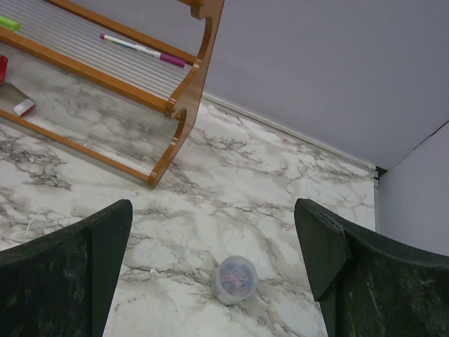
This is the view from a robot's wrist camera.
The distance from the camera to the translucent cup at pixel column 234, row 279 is 38.9 centimeters.
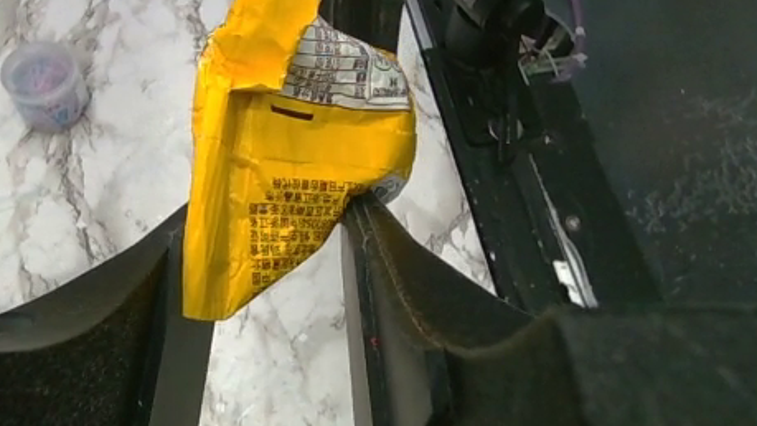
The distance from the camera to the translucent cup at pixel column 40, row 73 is 53.4 centimeters.
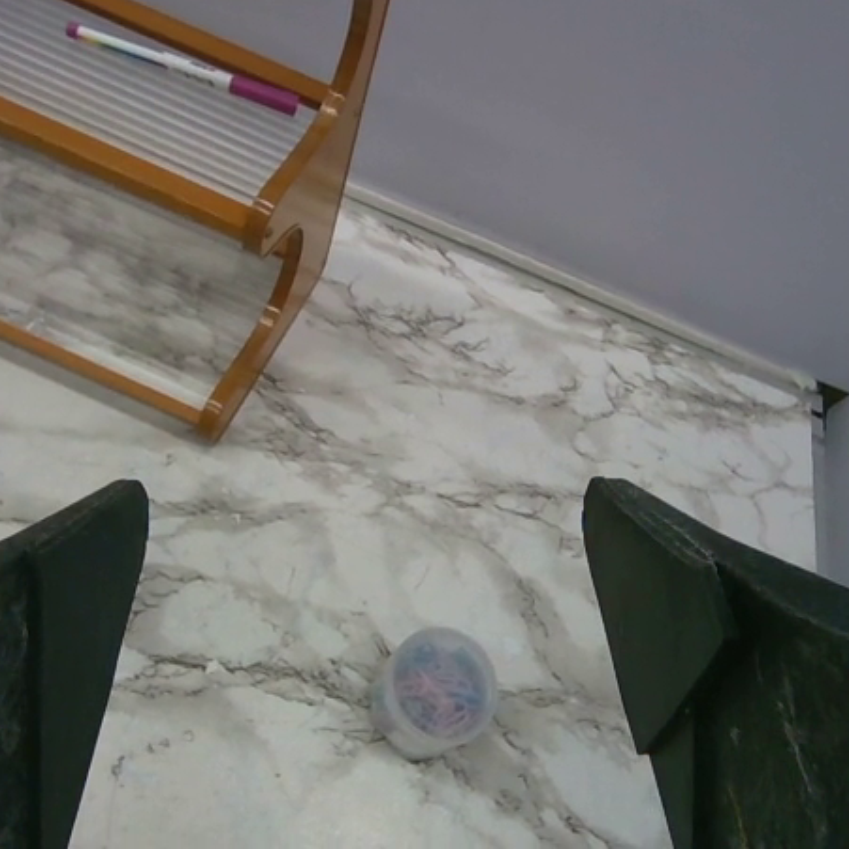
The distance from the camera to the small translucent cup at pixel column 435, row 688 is 38.8 centimeters.
